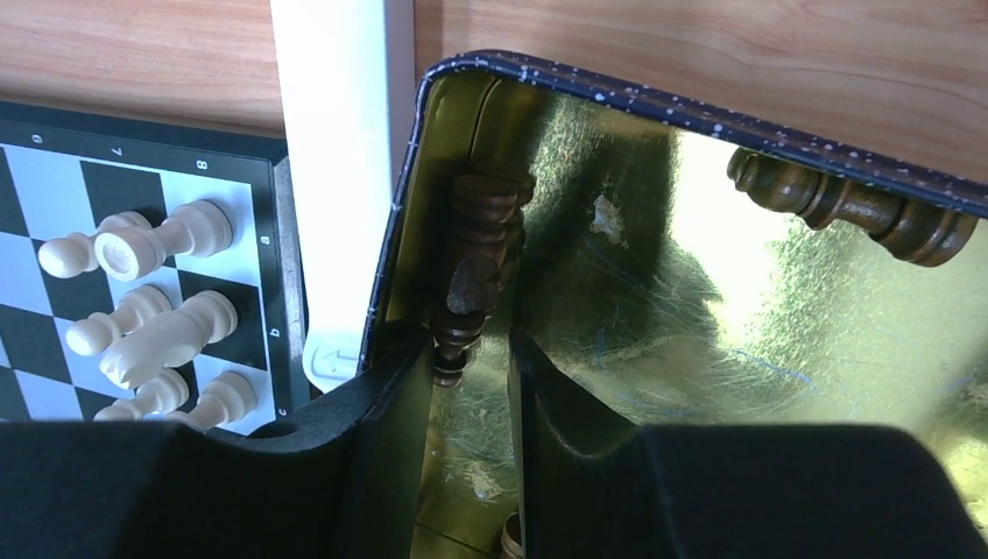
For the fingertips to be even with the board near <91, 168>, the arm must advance 4.6 centimeters.
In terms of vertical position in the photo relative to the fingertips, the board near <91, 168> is further up.
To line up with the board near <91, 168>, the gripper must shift left.
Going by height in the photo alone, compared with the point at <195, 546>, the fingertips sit higher.
